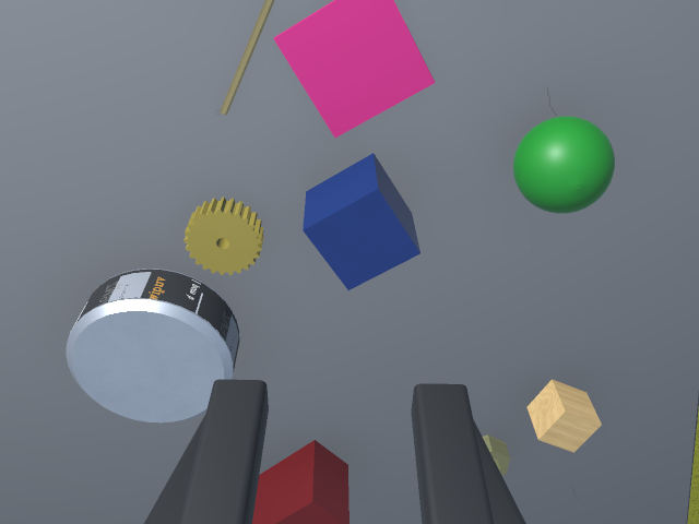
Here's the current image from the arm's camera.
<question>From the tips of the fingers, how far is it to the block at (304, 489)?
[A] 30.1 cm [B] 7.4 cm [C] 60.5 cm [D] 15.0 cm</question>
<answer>[A] 30.1 cm</answer>
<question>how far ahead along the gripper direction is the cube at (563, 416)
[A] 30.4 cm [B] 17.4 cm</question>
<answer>[B] 17.4 cm</answer>
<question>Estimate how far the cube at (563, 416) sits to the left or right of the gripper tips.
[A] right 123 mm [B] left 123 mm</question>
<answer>[A] right 123 mm</answer>
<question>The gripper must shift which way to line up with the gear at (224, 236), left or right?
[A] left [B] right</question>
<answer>[A] left</answer>
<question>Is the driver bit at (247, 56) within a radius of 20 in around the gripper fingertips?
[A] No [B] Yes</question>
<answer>[B] Yes</answer>
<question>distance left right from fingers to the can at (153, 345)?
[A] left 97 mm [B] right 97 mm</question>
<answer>[A] left 97 mm</answer>
